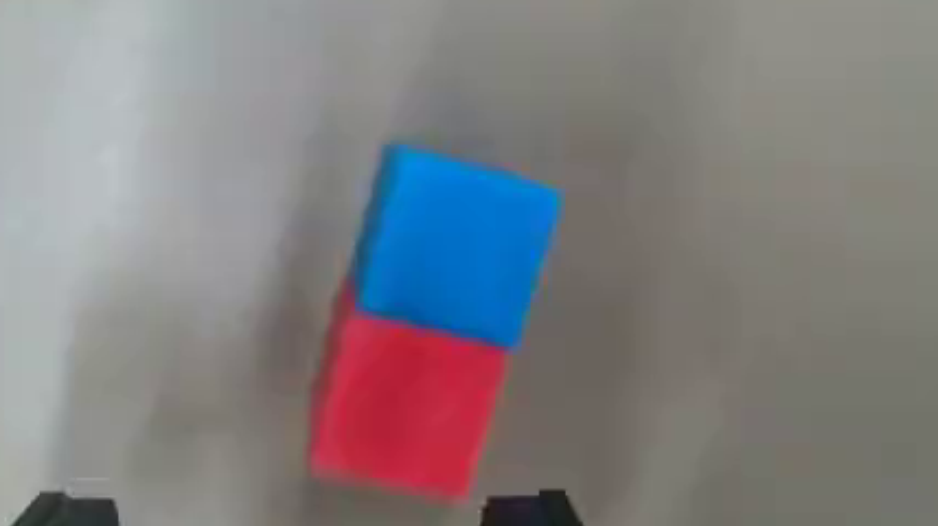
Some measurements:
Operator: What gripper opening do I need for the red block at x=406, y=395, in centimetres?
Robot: 3.7 cm
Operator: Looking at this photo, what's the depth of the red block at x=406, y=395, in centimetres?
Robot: 17.6 cm
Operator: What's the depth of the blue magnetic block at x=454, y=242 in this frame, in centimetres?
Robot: 17.3 cm
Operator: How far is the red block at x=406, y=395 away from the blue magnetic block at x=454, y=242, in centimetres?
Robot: 3.3 cm
